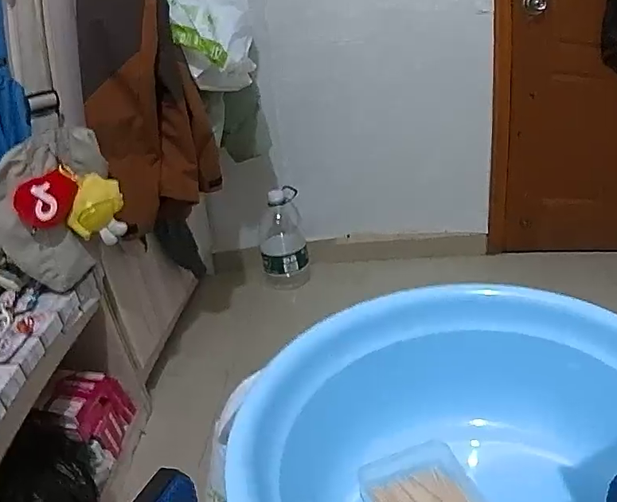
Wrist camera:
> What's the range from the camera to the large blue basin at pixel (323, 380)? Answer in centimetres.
28.4 centimetres.
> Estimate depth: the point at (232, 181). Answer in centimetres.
167.5 centimetres.
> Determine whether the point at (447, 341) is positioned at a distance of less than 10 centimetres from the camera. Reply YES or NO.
NO.
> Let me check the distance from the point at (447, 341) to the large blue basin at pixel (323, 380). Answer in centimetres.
9.0 centimetres.
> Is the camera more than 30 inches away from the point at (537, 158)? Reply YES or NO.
YES.
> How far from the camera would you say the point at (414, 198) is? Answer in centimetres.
163.7 centimetres.
